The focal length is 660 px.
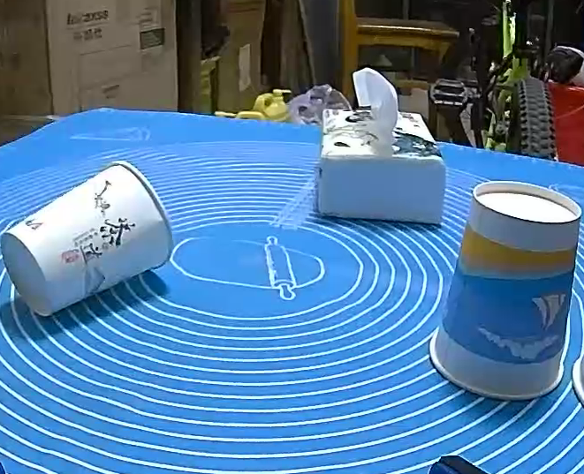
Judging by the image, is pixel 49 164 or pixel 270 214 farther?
pixel 49 164

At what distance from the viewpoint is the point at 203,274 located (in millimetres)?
390

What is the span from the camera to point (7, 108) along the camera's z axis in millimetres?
1142

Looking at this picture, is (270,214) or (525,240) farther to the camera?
(270,214)

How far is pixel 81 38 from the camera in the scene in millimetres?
1118

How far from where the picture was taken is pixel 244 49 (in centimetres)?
178.2

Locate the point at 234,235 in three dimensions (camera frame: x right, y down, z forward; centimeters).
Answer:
(-3.9, -0.1, 44.3)

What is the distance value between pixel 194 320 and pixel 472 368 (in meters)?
0.14

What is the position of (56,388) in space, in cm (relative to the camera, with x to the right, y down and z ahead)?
(-10.7, 6.8, 28.1)

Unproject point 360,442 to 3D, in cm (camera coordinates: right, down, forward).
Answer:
(2.9, 8.3, 25.9)

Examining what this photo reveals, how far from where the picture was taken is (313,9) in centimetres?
221.1

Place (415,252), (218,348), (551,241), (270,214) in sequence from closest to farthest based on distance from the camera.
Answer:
1. (551,241)
2. (218,348)
3. (415,252)
4. (270,214)

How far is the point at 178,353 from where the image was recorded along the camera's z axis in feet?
1.03

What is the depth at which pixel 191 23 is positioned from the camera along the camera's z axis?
1.42m

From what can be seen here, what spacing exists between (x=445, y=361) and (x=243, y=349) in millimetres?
98

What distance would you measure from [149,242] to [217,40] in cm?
131.6

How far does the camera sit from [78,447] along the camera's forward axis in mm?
248

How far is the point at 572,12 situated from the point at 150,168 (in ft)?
7.27

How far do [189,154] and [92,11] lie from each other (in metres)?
0.68

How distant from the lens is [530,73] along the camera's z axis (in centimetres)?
117.0

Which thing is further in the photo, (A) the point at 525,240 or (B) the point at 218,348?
(B) the point at 218,348

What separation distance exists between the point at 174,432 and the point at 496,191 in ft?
0.59

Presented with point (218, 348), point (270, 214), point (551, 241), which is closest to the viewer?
point (551, 241)
